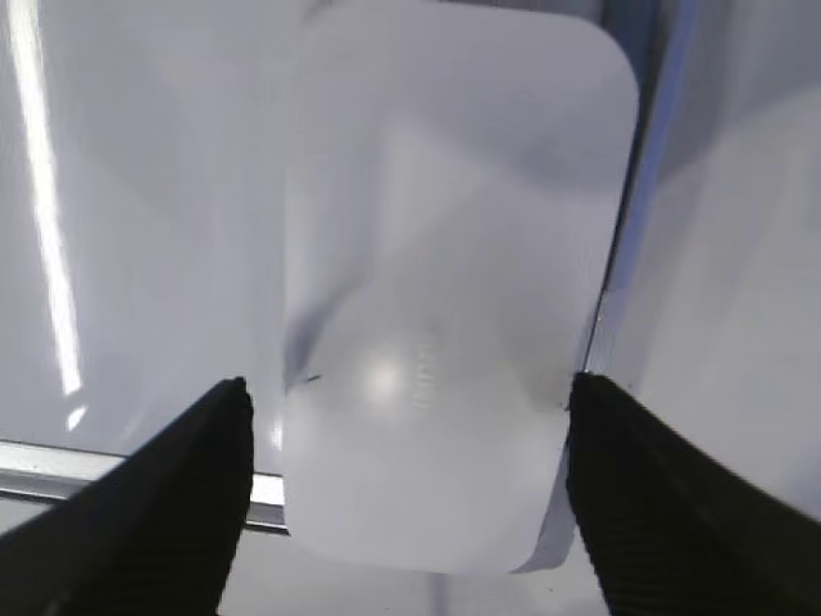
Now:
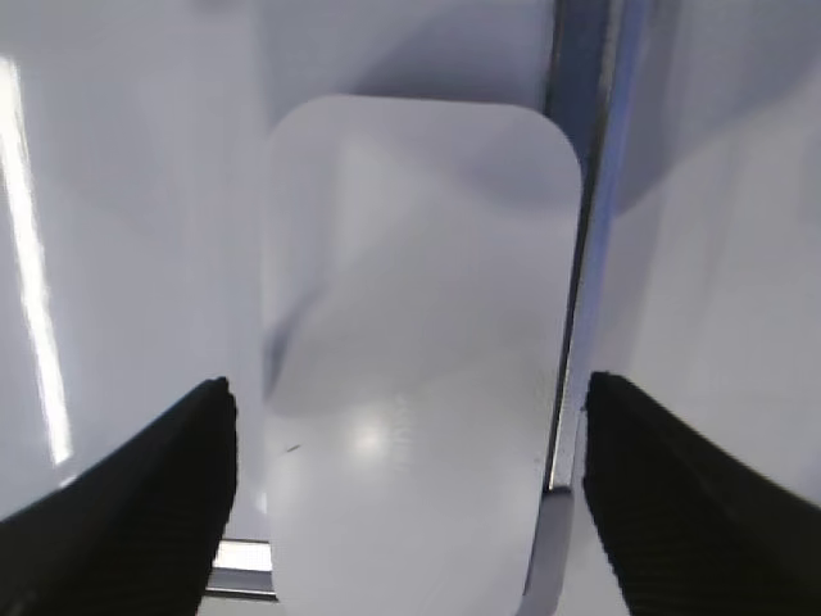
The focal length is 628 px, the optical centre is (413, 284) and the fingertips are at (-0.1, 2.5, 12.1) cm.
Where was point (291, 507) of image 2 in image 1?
[307, 455]
